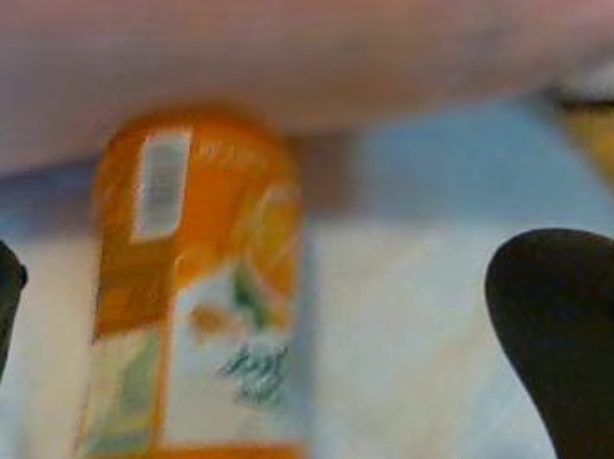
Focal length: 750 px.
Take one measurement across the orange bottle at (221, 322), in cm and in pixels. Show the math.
Real span ≈ 4.6 cm
Opposite edges: (95, 328), (292, 320)
Span in pixels = √((292 - 95)² + (328 - 320)²) = 197 px
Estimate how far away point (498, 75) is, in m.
0.165
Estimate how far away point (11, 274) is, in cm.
9.8
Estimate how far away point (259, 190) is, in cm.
18.4
